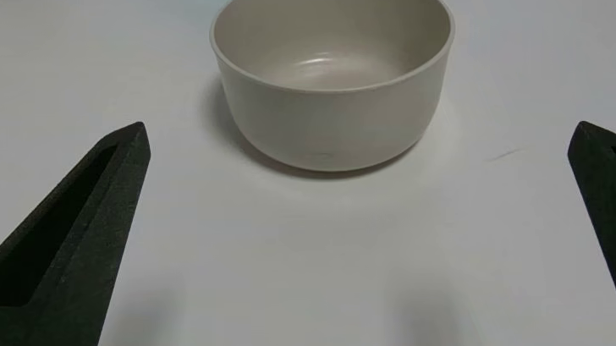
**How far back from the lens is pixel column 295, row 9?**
About 30.5 centimeters from the camera.

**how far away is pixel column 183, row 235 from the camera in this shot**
It's 23.6 centimeters away.

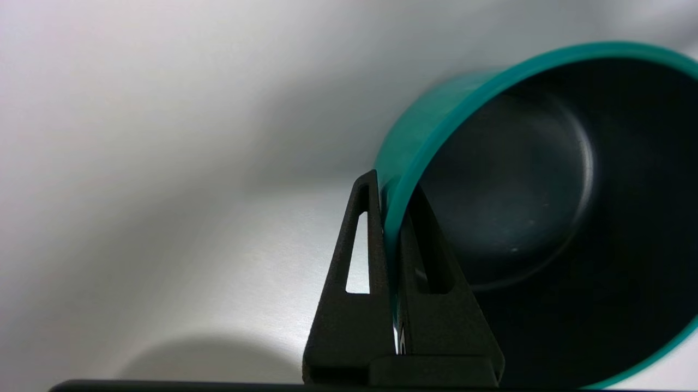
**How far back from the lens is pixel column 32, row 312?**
About 15.6 centimeters from the camera.

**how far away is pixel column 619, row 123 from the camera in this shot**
It's 11.1 centimeters away.

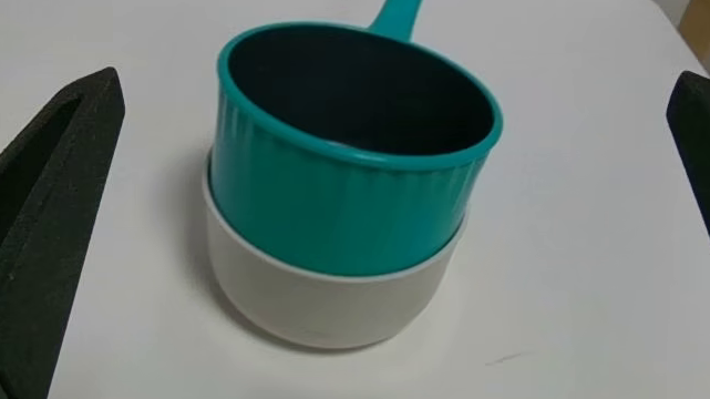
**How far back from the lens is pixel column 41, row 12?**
About 47.4 centimeters from the camera.

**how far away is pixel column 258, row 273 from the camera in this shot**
It's 26.9 centimeters away.

